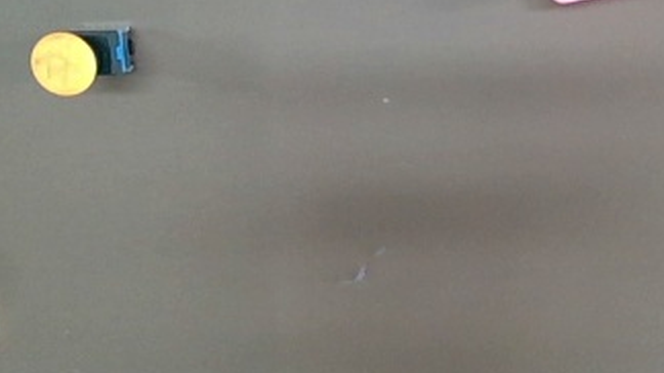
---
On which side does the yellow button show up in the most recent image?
left

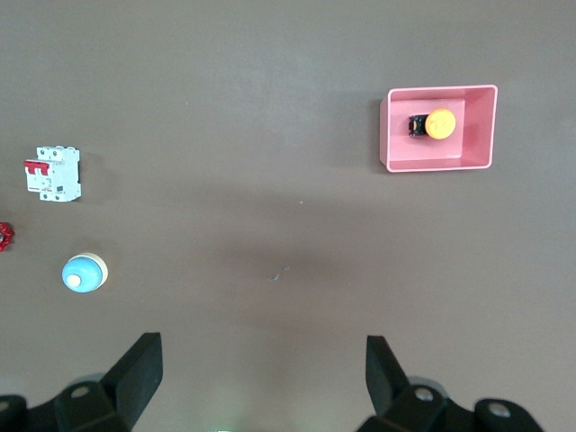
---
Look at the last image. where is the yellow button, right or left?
right

